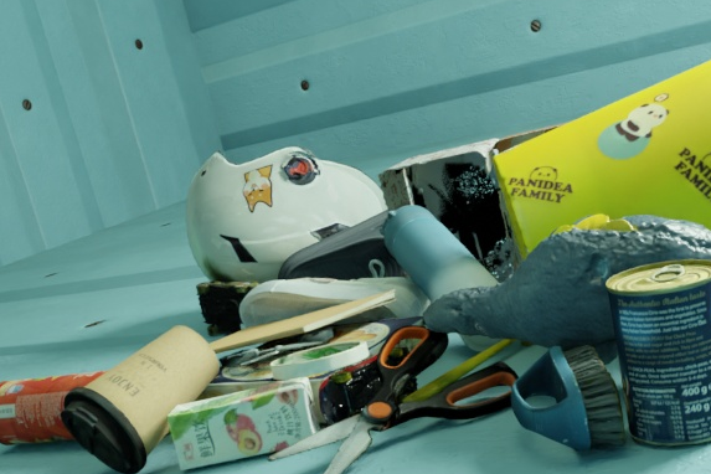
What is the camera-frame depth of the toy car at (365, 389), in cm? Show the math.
Edge pixels: (319, 413), (414, 376)
True span across the line of sight ≈ 8.9 cm
Span in pixels = √((414 - 319)² + (413 - 376)²) = 102 px
Focal length ≈ 1140 px
Depth = focal length × true span / span in pixels = 1140 × 8.9 / 102 = 99.5 cm
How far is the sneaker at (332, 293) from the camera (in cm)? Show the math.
Edge pixels: (239, 306), (426, 301)
True span across the line of sight ≈ 20.8 cm
Span in pixels = √((426 - 239)² + (306 - 301)²) = 187 px
Depth = focal length × true span / span in pixels = 1140 × 20.8 / 187 = 126.8 cm
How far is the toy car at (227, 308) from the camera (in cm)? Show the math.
Edge pixels: (197, 285), (255, 285)
True span across the line of sight ≈ 7.4 cm
Span in pixels = 255 - 197 = 58 px
Depth = focal length × true span / span in pixels = 1140 × 7.4 / 58 = 145.4 cm
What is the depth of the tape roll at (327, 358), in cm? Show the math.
Edge pixels: (271, 373), (369, 347)
True span across the line of sight ≈ 8.8 cm
Span in pixels = √((369 - 271)² + (373 - 347)²) = 101 px
Depth = focal length × true span / span in pixels = 1140 × 8.8 / 101 = 99.3 cm
